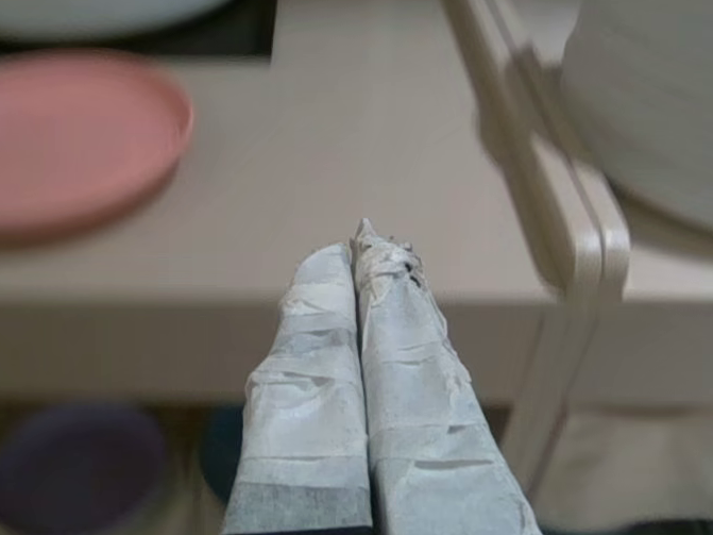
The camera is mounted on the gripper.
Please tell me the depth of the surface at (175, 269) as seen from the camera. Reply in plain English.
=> About 0.363 m from the camera.
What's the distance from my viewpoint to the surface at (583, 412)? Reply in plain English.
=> 0.590 m from the camera.
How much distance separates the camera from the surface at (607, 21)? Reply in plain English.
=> Approximately 0.402 m.
